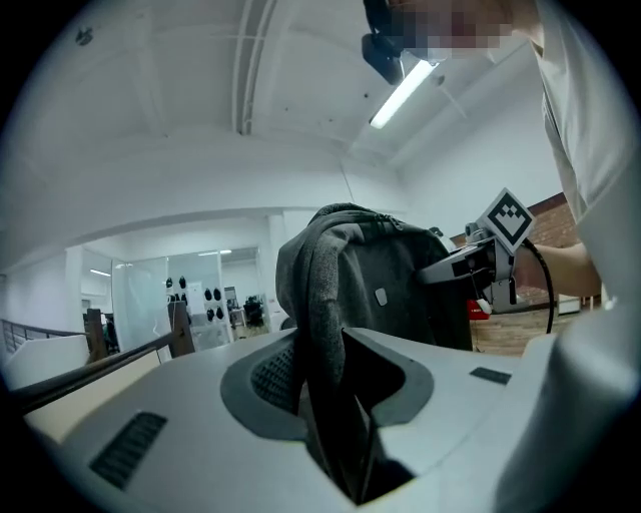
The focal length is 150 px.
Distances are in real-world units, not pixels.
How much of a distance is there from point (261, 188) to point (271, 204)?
244 mm

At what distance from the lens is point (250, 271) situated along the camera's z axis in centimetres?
552.6

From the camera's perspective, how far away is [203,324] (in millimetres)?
2532

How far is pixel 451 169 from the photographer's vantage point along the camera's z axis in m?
1.842

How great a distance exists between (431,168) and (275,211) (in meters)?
2.716

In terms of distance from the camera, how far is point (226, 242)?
3091mm

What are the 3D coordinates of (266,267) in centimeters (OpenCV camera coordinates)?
(-128.0, 27.0, 331.4)

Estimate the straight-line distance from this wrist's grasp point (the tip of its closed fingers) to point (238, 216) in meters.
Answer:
1.856

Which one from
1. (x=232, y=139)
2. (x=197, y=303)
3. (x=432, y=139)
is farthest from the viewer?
(x=197, y=303)

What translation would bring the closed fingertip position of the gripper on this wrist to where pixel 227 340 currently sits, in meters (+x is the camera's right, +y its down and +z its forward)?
(-2.044, 1.764, 2.565)

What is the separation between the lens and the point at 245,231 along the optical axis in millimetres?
3309

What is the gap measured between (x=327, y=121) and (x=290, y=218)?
1608mm

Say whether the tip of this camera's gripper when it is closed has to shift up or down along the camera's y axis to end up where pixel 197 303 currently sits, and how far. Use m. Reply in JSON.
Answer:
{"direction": "down", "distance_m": 0.950}

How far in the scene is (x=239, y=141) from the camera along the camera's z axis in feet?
5.284

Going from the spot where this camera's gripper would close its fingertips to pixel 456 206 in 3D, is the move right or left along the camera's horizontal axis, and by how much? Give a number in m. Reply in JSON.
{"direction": "right", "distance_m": 2.163}

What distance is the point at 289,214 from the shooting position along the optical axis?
171.6 cm

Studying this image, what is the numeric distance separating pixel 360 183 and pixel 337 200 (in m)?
0.637

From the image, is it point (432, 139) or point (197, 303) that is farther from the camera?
point (197, 303)

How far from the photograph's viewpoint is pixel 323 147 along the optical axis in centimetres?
212.3

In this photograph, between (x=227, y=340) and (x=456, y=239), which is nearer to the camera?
(x=456, y=239)

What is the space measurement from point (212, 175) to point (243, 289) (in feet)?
15.734

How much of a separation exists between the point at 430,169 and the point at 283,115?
2.537 meters

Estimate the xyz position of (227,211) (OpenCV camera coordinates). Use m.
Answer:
(-1.031, -0.468, 1.449)

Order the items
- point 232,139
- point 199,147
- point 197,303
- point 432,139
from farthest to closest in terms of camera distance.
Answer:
point 197,303 > point 432,139 > point 232,139 > point 199,147

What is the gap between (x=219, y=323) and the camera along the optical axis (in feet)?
8.787

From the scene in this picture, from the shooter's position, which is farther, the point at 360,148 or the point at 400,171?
the point at 400,171

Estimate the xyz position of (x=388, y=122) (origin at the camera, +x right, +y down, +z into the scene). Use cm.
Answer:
(99.0, -202.9, 177.4)
